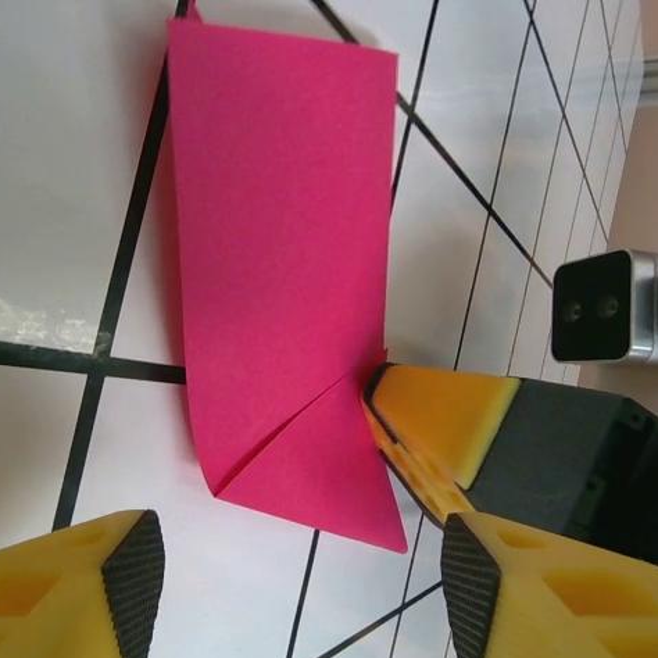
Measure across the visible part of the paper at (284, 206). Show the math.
Actual span ≈ 12.8 cm
Endpoints: (282, 35), (290, 520)
Span in the image = √((290 - 282)² + (520 - 35)²) = 485 px
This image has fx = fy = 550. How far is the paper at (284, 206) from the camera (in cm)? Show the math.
Depth = focal length × actual span / span in the image = 550 × 12.8 / 485 = 14.5 cm
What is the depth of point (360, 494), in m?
0.189
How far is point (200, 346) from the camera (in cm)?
12.4
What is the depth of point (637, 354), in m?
0.192
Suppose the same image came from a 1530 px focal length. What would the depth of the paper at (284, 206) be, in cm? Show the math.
Depth = focal length × actual span / span in the image = 1530 × 12.8 / 485 = 40.4 cm
